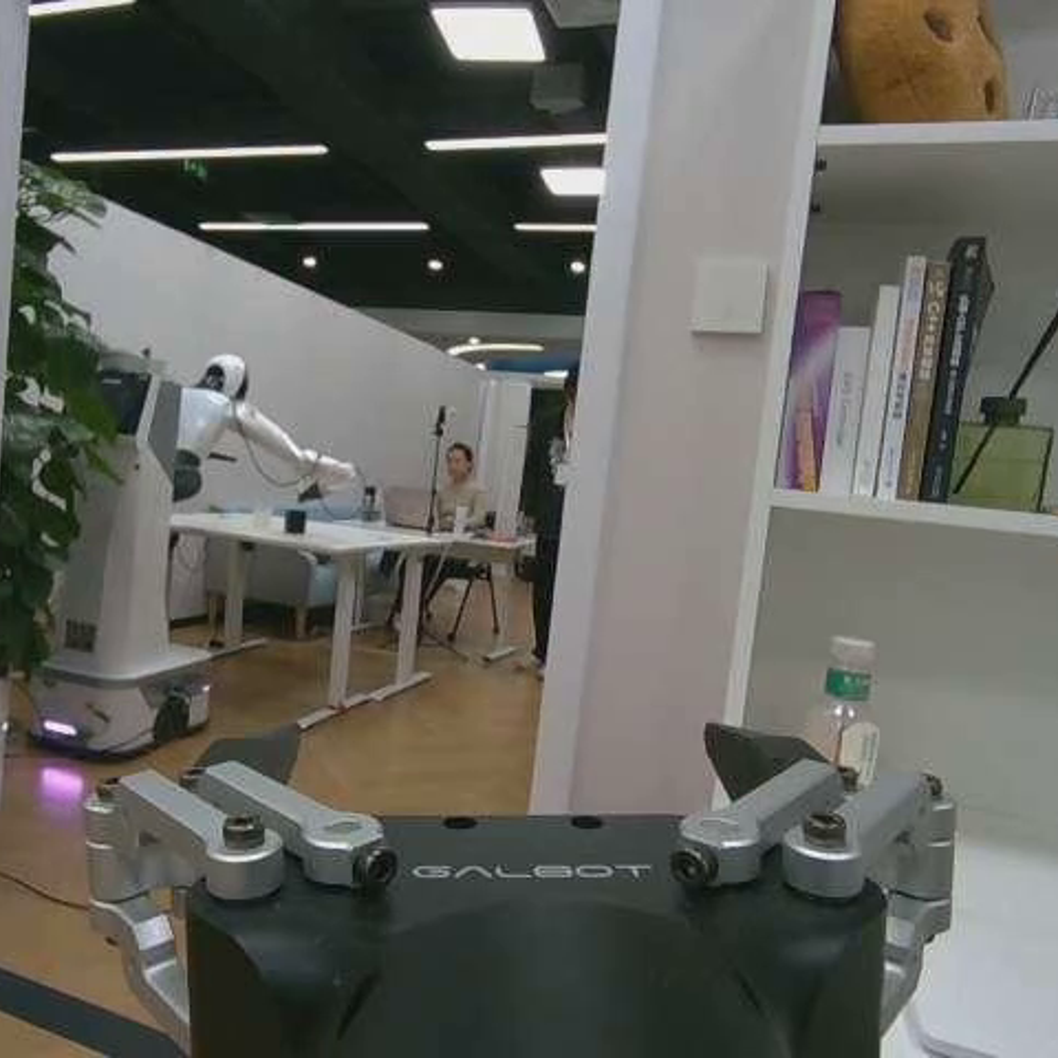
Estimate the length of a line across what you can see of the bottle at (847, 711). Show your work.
True span ~ 5.3 cm
Endpoints: (812, 711), (869, 711)
Span in pixels = 869 - 812 = 57 px
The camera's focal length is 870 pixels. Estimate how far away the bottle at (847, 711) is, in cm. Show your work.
Depth = focal length * true span / span in pixels = 870 * 5.3 / 57 = 80.9 cm
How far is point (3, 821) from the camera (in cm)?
236.9
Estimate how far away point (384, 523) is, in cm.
521.5
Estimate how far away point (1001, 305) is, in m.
0.977
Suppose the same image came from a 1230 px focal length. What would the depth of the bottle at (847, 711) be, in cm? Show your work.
Depth = focal length * true span / span in pixels = 1230 * 5.3 / 57 = 114.4 cm
